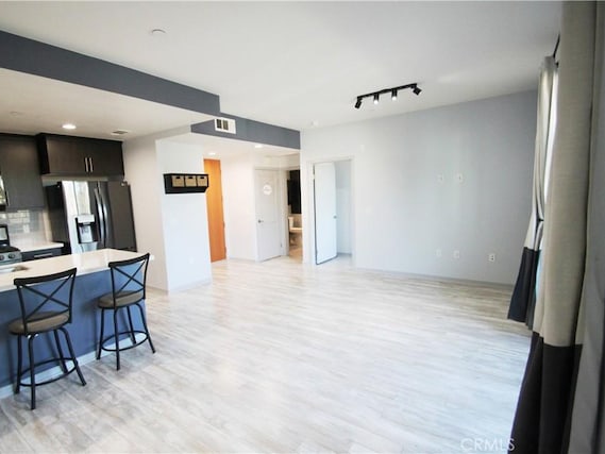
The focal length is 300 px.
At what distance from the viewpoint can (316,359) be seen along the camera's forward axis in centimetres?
284

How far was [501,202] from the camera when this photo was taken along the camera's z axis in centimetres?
460

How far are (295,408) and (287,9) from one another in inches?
110

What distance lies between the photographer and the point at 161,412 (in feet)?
7.19

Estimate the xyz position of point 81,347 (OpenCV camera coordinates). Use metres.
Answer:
(-2.16, 1.17, 2.86)

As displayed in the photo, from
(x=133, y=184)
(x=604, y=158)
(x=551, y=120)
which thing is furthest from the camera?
(x=133, y=184)

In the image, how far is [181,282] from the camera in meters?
4.94

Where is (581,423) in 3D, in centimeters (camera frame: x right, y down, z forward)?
(95, 68, 109)

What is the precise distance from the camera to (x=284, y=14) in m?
2.12

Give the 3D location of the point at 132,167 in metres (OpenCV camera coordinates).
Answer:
(-2.82, -0.98, 4.89)

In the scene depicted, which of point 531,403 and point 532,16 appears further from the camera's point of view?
point 532,16

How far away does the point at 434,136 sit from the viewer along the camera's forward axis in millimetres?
4981

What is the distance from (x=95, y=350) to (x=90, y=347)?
5 centimetres

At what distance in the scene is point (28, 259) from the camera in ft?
13.2

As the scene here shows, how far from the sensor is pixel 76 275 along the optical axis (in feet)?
8.65

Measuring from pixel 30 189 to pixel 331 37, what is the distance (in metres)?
4.56

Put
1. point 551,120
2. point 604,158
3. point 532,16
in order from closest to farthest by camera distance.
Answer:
1. point 604,158
2. point 532,16
3. point 551,120

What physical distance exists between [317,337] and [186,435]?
161 cm

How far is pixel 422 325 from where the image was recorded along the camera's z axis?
11.5 feet

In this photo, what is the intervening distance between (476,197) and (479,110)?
4.21 ft

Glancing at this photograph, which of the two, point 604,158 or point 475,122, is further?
point 475,122

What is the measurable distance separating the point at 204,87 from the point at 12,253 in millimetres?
3278

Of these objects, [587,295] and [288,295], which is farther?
[288,295]
